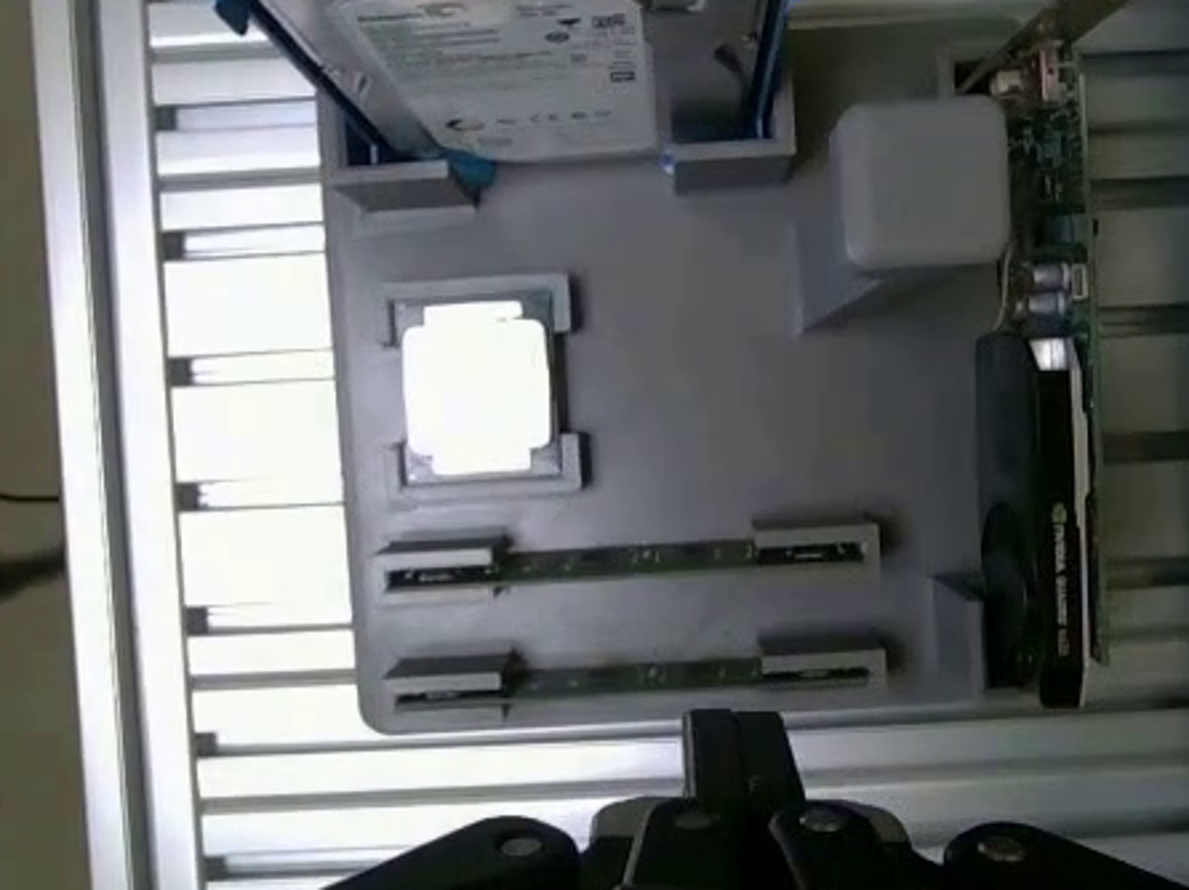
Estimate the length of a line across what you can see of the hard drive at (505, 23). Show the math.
Real span ≈ 9.6 cm
Endpoints: (304, 40), (770, 3)
Span in the image = √((770 - 304)² + (40 - 3)²) = 467 px
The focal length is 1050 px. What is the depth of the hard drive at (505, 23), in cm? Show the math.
Depth = focal length · real span / span in the image = 1050 · 9.6 / 467 = 21.6 cm
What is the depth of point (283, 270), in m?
0.33
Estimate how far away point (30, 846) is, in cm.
122.1
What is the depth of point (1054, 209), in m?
0.25
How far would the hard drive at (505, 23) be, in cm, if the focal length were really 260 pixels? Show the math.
Depth = focal length · real span / span in the image = 260 · 9.6 / 467 = 5.3 cm
